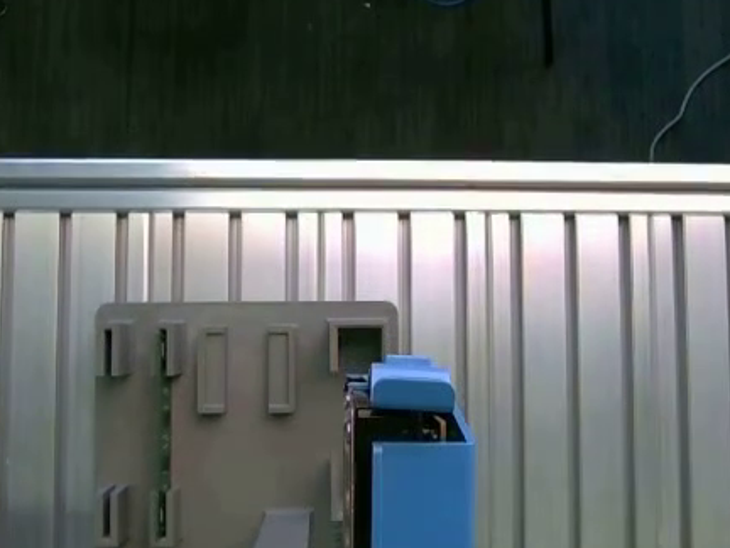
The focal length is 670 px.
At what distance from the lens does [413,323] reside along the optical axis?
18.50 inches

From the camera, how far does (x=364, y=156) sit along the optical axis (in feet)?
4.32

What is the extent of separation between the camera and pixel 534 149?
4.380 feet

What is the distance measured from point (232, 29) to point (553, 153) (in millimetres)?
677

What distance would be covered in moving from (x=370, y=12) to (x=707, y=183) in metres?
1.00

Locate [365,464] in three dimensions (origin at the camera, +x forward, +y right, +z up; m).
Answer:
(0.133, 0.000, -0.038)

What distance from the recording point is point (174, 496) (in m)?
0.43

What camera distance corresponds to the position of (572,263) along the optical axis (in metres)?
0.48

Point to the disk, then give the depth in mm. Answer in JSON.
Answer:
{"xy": [416, 489], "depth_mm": 124}

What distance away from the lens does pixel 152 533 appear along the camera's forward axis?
0.42 meters

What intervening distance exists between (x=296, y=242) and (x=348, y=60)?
3.121 feet

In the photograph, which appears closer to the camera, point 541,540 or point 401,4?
point 541,540

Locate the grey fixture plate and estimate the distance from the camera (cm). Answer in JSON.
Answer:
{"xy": [239, 454], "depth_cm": 44.6}

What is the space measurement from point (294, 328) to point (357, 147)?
2.995 feet

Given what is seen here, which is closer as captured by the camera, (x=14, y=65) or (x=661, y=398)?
(x=661, y=398)

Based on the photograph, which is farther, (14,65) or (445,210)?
(14,65)

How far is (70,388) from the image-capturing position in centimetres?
45.2

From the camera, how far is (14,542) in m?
0.44

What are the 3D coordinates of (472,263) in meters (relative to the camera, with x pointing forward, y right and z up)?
(0.476, 0.076, 0.007)
